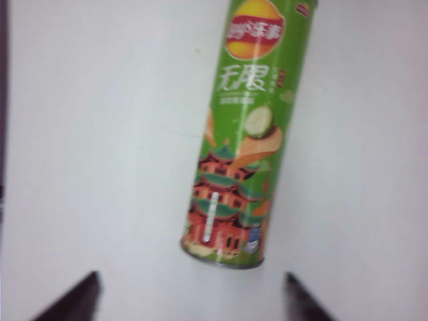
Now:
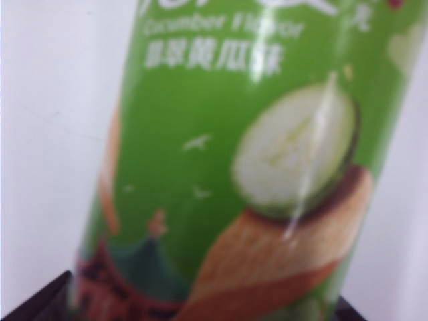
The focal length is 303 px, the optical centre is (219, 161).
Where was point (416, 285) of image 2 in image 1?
[322, 192]
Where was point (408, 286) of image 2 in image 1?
[319, 193]
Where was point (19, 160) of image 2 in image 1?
[150, 145]
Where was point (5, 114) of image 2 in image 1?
[146, 126]
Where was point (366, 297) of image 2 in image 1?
[300, 199]
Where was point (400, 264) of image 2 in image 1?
[314, 182]
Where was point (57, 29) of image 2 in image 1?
[168, 92]
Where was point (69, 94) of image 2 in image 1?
[172, 117]
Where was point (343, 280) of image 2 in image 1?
[288, 190]
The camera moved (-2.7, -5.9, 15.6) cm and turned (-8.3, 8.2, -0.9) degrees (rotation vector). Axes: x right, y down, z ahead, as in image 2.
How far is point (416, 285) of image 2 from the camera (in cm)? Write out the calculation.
Same point in image 1: (322, 192)
Lens distortion: small
Corrected for the turn = (322, 192) rotated by (8.3, -8.2, 0.9) degrees = (275, 149)
Disparity in x = 275 - 416 = -141 px
Pixels from centre = 275 - 219 = 56 px
Depth = (focal length * move right - pixels from centre * move ahead) / disparity = (303 * (-2.7) - 56 * 15.6) / (-141) = (-818.1 - 873.6) / (-141) = -1691.7 / (-141) = 12.0 cm
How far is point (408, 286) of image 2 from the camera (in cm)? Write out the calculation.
Same point in image 1: (319, 193)
Lens distortion: small
Corrected for the turn = (319, 193) rotated by (8.3, -8.2, 0.9) degrees = (272, 150)
Disparity in x = 272 - 408 = -136 px
Pixels from centre = 272 - 219 = 53 px
Depth = (focal length * move right - pixels from centre * move ahead) / disparity = (303 * (-2.7) - 53 * 15.6) / (-136) = (-818.1 - 826.8) / (-136) = -1644.9 / (-136) = 12.1 cm
